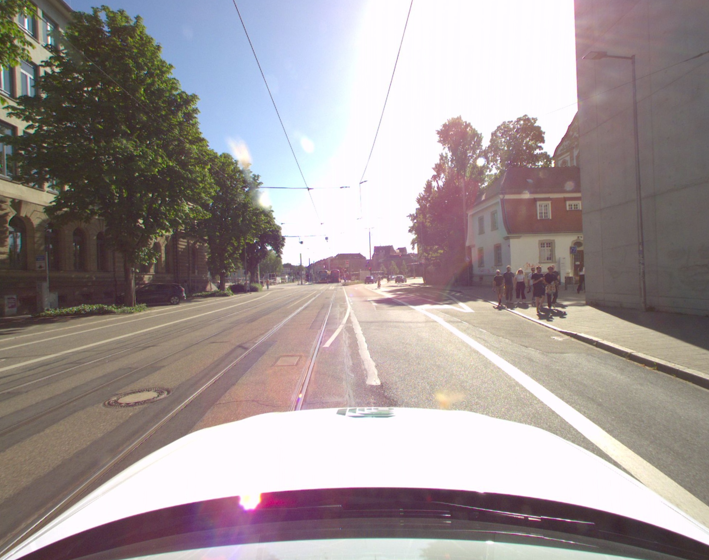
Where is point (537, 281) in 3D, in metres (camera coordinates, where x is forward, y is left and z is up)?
(14.12, -7.40, -0.04)

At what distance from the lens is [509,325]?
10894mm

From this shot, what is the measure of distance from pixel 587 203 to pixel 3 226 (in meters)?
28.4

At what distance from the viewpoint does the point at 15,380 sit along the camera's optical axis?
6.09 m

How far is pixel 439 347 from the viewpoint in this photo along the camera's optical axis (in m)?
7.50

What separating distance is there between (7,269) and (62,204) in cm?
465

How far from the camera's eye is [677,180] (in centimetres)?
1052

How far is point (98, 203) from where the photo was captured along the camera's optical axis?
21.4 m

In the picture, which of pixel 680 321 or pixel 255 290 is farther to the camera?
pixel 255 290

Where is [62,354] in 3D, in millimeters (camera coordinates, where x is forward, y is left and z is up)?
(8385, 6801, -1714)

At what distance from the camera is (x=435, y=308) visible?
16.2 m

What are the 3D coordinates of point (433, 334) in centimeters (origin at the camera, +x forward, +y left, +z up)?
(934, -211, -141)

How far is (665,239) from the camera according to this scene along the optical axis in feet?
36.1

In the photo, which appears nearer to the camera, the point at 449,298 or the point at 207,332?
the point at 207,332

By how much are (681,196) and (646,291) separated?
313 cm

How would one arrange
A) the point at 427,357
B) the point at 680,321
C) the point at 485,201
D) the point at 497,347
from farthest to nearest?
the point at 485,201, the point at 680,321, the point at 497,347, the point at 427,357

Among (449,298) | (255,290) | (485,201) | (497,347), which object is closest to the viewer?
(497,347)

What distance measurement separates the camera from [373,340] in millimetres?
8180

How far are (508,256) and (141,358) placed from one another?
28.6m

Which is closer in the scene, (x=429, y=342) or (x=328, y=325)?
(x=429, y=342)

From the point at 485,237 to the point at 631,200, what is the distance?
72.6 feet

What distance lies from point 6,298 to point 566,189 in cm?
3863

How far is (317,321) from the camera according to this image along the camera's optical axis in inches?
481
